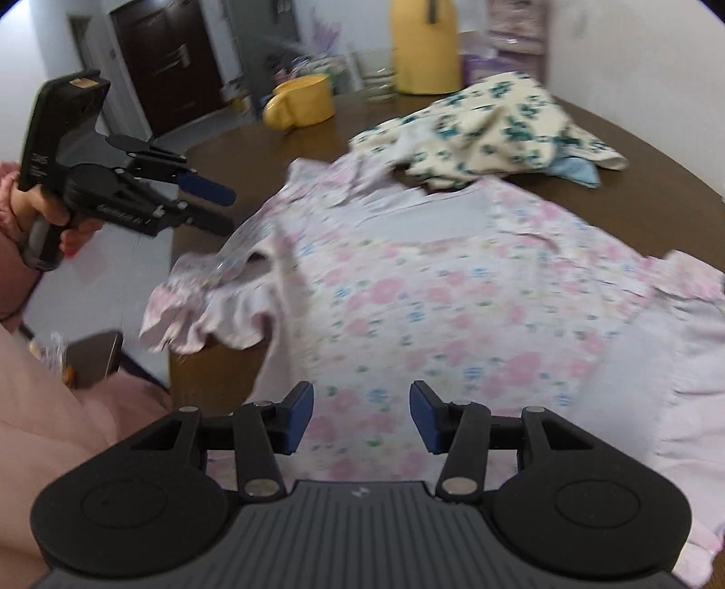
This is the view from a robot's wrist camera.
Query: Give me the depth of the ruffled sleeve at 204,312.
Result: Somewhere near 25.0 centimeters.
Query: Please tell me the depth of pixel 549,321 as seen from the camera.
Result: The depth is 20.9 centimeters.
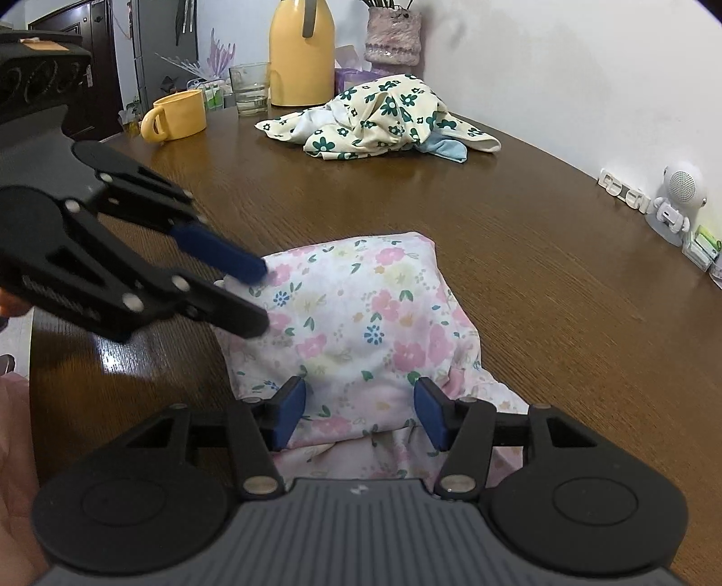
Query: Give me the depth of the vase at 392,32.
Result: Somewhere near 56.9 centimeters.
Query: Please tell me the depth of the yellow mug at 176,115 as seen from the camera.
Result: The depth is 45.7 centimeters.
